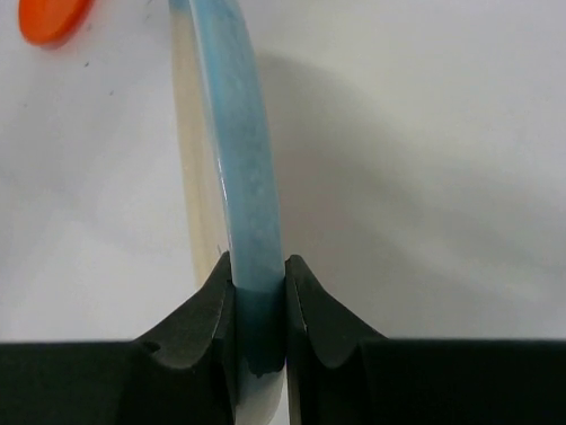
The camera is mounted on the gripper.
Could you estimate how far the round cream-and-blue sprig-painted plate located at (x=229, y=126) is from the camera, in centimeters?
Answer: 10.5 centimeters.
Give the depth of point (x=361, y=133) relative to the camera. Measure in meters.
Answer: 0.269 meters.
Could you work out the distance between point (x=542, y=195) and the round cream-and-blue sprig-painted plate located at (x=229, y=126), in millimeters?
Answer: 175 millimeters.
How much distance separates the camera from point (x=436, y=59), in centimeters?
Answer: 25.0 centimeters.
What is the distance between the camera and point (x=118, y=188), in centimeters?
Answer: 39.0 centimeters.
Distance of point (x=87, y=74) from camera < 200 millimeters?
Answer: No.
